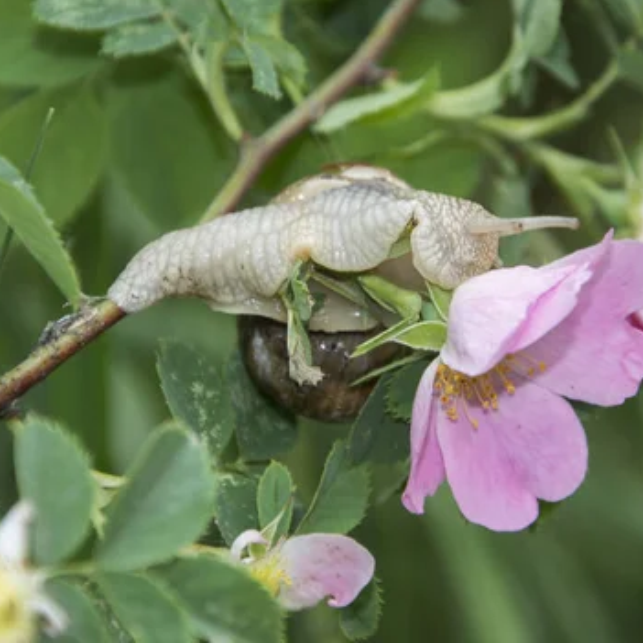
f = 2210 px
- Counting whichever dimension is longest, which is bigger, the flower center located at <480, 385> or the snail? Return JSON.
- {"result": "snail"}
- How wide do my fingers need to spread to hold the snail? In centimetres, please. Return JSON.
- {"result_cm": 3.4}
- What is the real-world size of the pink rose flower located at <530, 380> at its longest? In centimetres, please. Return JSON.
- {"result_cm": 4.8}
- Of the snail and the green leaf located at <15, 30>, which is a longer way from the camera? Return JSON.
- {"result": "green leaf"}
